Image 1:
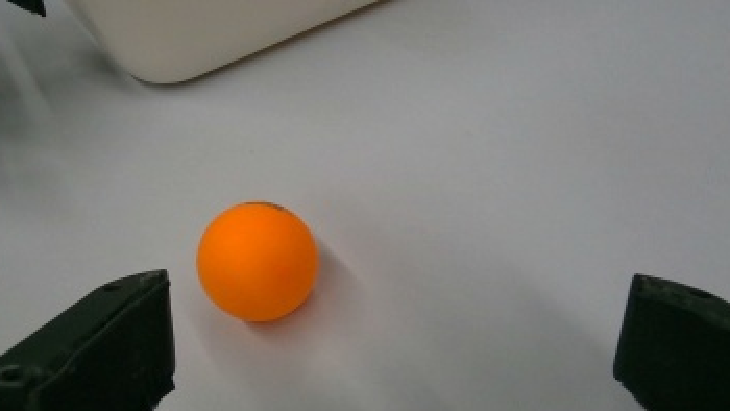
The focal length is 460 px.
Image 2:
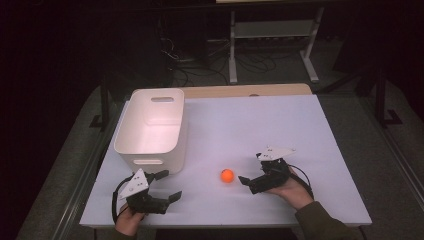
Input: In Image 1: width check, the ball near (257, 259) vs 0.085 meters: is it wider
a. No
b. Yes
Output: a.
